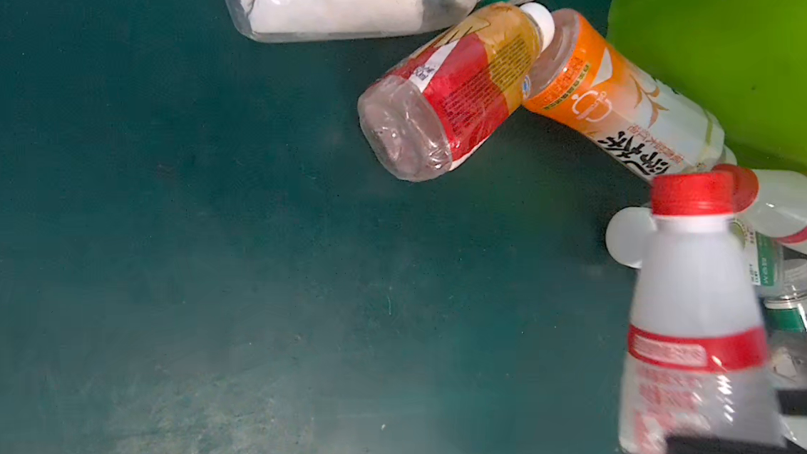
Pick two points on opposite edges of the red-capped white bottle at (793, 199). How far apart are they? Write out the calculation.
Physical size ≈ 4.7 cm
Edge pixels: (784, 245), (799, 174)
Apparent size = √((799 - 784)² + (245 - 174)²) = 73 px
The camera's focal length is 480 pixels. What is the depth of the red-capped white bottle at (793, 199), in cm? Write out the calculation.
Depth = focal length × physical size / apparent size = 480 × 4.7 / 73 = 30.9 cm
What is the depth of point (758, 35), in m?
0.291
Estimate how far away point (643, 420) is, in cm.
20.5
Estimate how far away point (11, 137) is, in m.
0.208
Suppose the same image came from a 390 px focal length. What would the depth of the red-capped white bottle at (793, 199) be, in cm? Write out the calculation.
Depth = focal length × physical size / apparent size = 390 × 4.7 / 73 = 25.1 cm
